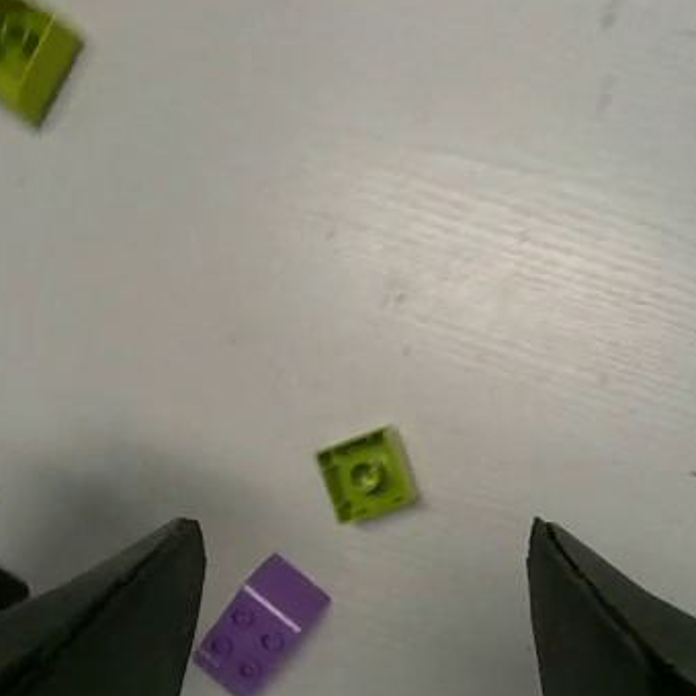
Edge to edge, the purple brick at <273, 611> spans 3.3 cm.
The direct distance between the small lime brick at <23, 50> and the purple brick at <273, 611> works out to 26.6 cm.
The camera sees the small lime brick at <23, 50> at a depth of 34.6 cm.
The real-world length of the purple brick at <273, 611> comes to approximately 5.7 cm.
